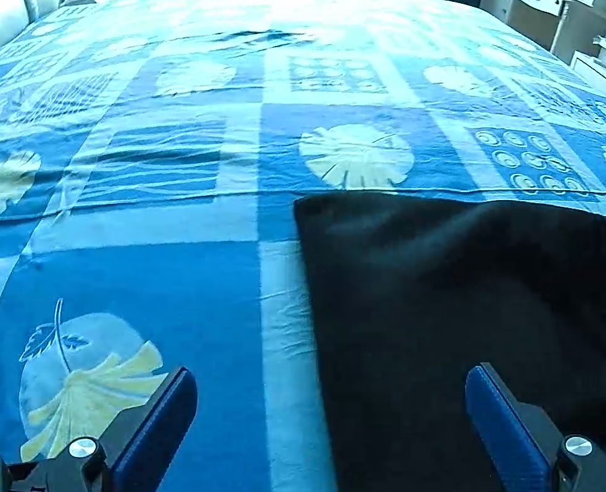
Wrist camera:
how much further back is the spot at pixel column 385, row 27 compared to the spot at pixel column 178, row 425
a) 68.8 centimeters b) 150.8 centimeters
a)
Find the distance between the spot at pixel column 459, row 135 and the camera.
a) 42.7 centimeters b) 25.6 centimeters
a)
I need to know which of the spot at pixel column 539, row 69 and the spot at pixel column 315, row 488 is farther from the camera.
a) the spot at pixel column 315, row 488 b) the spot at pixel column 539, row 69
b)
I'd like to know the distance between the spot at pixel column 178, row 425 and the spot at pixel column 459, row 135.
a) 170.8 centimeters b) 44.2 centimeters c) 86.9 centimeters d) 335.9 centimeters
b)
what is distance of the spot at pixel column 415, row 327 to the camera
a) 32.0 centimeters b) 21.7 centimeters c) 47.3 centimeters d) 14.7 centimeters
b)
distance from the spot at pixel column 415, row 327 to the spot at pixel column 589, row 285?
a) 15.5 centimeters b) 153.2 centimeters c) 33.3 centimeters d) 71.4 centimeters
a)
i need the depth for the spot at pixel column 589, row 285
a) 9.2 centimeters b) 23.3 centimeters c) 5.7 centimeters d) 14.6 centimeters
b)
